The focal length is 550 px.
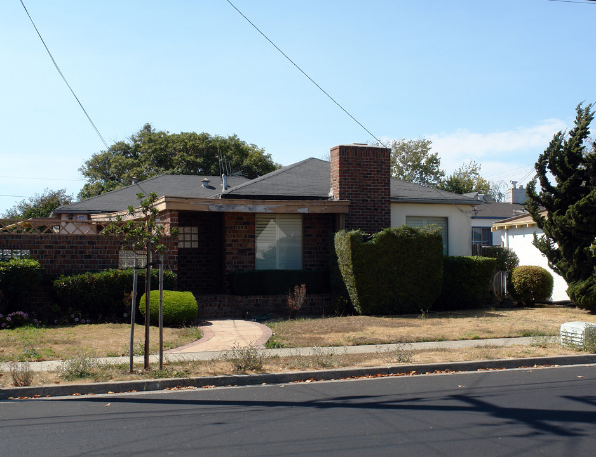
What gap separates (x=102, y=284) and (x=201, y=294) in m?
3.10

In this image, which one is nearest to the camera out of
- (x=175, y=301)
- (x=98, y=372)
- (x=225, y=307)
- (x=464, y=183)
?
(x=98, y=372)

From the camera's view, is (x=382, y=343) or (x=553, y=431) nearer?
(x=553, y=431)

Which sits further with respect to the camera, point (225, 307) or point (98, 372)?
point (225, 307)

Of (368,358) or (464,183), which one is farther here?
(464,183)

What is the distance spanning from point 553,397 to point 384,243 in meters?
7.86

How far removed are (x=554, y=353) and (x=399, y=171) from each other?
42507mm

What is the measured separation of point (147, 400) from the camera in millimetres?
6969

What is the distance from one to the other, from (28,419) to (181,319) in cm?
627

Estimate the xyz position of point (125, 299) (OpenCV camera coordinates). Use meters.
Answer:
(-4.04, 1.66, 12.98)

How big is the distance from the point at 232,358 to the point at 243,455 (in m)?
3.78

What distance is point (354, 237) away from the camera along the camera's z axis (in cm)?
1435

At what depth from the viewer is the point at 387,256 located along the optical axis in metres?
14.5

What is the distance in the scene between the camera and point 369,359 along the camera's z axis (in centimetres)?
906

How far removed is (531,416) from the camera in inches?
238

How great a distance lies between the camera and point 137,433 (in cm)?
552

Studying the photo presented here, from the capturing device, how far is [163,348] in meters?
9.96

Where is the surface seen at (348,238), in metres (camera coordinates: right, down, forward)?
(1.31, 0.26, 14.40)

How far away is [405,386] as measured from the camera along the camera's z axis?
7637 millimetres

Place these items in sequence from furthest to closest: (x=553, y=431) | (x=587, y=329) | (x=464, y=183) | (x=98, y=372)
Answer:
(x=464, y=183), (x=587, y=329), (x=98, y=372), (x=553, y=431)

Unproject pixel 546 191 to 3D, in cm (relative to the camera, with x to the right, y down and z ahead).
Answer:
(710, -106, 1580)

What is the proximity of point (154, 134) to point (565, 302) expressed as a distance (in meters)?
30.0

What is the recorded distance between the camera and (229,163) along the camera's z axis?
3825 centimetres
